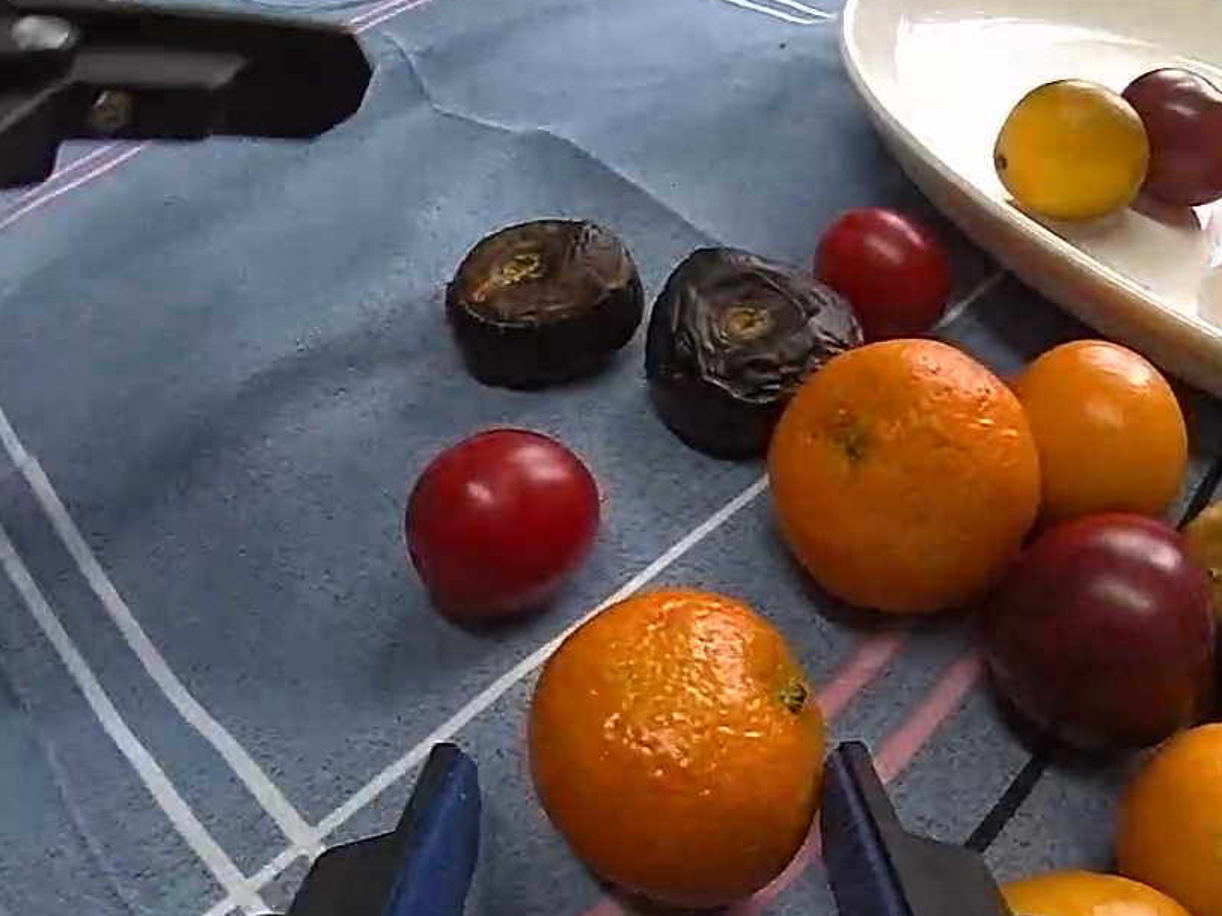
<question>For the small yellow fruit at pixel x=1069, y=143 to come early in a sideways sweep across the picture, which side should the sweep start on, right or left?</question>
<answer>Right</answer>
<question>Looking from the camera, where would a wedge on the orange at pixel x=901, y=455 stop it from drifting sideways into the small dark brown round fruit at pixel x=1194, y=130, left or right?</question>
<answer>Right</answer>
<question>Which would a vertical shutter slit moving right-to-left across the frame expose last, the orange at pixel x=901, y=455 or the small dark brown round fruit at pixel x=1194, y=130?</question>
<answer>The orange</answer>
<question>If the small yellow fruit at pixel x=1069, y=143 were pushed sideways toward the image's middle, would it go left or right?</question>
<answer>Left</answer>
